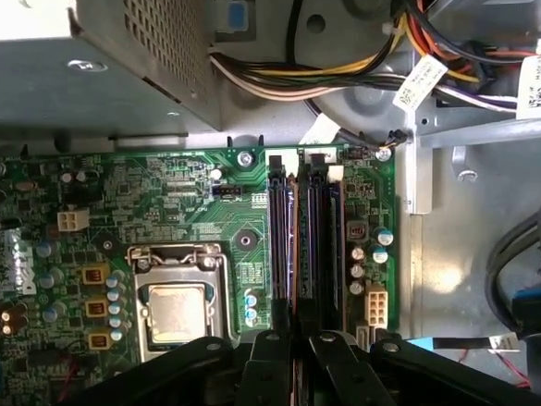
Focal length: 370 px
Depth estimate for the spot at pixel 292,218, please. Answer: Looks like 169 mm.
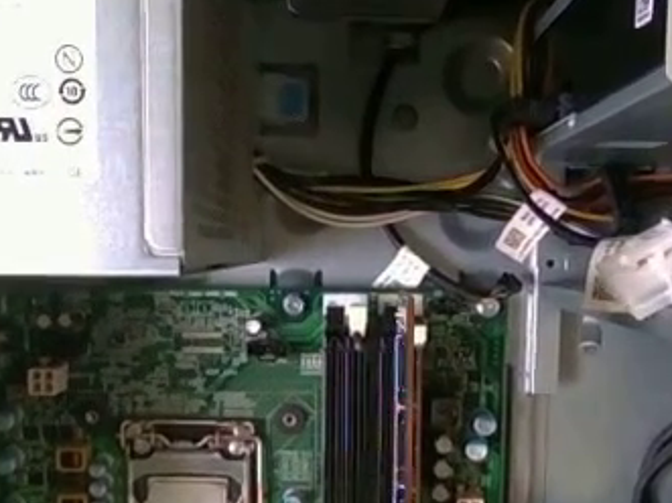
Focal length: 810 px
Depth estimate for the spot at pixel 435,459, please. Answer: Looks like 290 mm.
